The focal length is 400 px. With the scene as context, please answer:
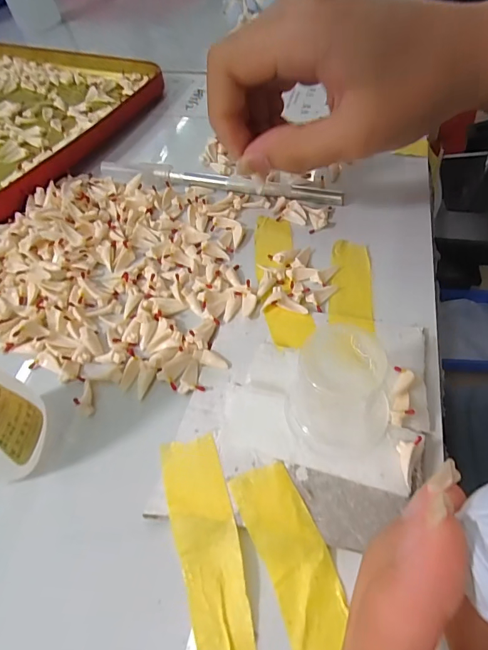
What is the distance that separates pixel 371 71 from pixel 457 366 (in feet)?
3.060

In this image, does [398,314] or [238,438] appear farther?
[398,314]

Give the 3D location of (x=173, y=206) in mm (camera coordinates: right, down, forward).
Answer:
(-40, -68, 243)

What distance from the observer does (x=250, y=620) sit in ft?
0.393

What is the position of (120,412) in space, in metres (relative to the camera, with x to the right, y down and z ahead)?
(-0.048, 0.035, 0.170)

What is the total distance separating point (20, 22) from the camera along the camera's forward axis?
44.9 centimetres

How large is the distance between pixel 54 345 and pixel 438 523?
0.558 ft

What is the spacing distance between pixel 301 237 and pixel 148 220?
0.087m

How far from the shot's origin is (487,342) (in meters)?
0.950

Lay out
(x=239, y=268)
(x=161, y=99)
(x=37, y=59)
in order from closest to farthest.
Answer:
(x=239, y=268) → (x=161, y=99) → (x=37, y=59)

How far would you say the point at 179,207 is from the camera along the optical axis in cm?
24.2

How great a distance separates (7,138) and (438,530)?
14.13 inches

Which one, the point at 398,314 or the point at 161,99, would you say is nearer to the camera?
the point at 398,314

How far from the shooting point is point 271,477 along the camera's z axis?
0.140m

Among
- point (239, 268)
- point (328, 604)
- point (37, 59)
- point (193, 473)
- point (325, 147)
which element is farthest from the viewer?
point (37, 59)

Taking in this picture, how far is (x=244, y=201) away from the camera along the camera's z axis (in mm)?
233

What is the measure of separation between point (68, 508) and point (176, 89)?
0.328 m

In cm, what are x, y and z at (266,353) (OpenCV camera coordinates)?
(1.0, 1.2, 16.9)

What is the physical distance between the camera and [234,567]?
12.7cm

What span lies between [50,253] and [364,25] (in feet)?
0.581

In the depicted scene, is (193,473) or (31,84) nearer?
(193,473)

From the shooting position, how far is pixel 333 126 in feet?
0.533

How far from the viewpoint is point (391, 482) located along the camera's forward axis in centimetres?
13.2
